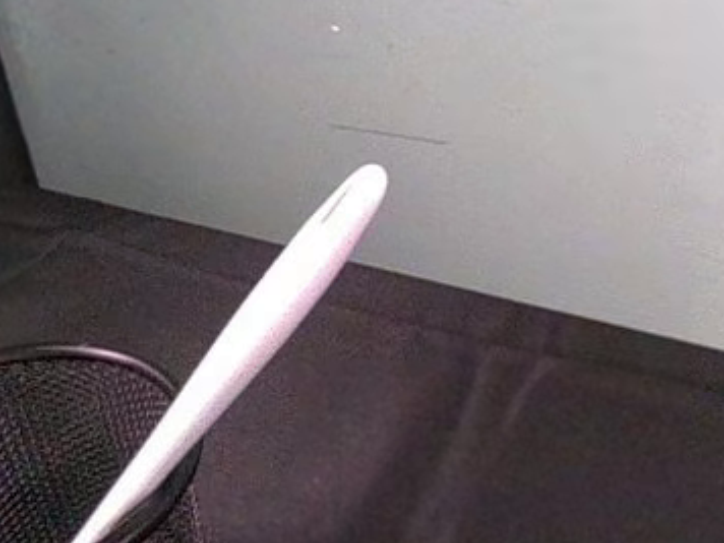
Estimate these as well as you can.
Relative to the camera, pixel (360, 428) sits at a depth of 34.4cm.
From the lens, pixel (523, 371) is about 36.8cm away.
Measured from the camera, pixel (226, 92) is 81.9cm away.
As the crow flies, pixel (360, 428) to pixel (7, 55) is 76.3cm.
Looking through the camera, pixel (7, 55) is about 92.8cm away.
